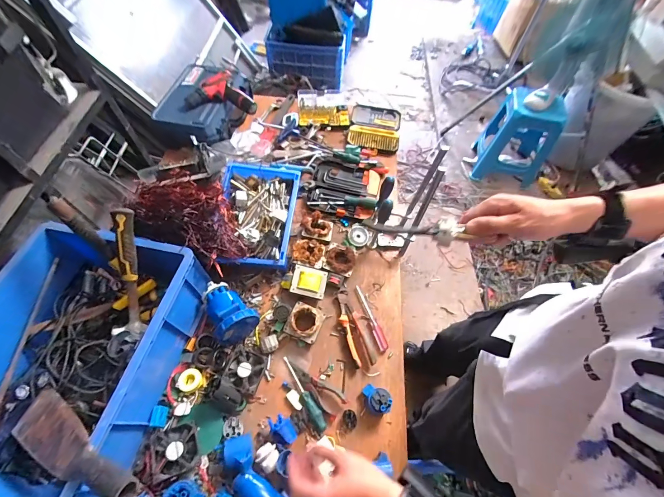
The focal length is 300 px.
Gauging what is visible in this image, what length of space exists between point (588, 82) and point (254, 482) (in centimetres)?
257.7

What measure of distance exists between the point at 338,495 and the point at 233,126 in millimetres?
1068

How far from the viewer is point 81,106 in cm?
93.3

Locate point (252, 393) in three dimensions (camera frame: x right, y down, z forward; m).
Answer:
(-0.175, 0.318, 0.666)

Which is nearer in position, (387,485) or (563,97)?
(387,485)

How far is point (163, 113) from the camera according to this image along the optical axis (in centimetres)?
98.6

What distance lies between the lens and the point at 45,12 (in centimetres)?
74.6

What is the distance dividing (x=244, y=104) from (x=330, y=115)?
13.29 inches

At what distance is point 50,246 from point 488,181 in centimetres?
229.8

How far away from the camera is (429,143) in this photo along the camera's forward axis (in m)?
2.401

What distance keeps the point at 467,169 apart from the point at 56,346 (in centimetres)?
234.5

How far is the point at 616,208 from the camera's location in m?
0.355

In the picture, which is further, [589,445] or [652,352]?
[589,445]

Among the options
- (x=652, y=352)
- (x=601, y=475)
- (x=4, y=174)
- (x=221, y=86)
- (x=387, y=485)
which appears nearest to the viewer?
(x=652, y=352)

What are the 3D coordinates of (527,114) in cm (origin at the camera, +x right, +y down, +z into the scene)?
(120.1, -82.0, 186.3)

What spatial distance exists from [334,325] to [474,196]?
1.589 metres

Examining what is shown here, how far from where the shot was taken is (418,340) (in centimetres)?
149.3

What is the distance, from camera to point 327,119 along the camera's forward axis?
1186 millimetres

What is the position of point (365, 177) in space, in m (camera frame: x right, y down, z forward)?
(0.114, -0.239, 1.025)

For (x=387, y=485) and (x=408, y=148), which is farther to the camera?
(x=408, y=148)

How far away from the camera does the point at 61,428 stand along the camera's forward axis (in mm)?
513

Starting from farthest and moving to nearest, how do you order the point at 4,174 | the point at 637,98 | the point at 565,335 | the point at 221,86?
the point at 637,98 → the point at 221,86 → the point at 4,174 → the point at 565,335

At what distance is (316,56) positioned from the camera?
2.387 meters
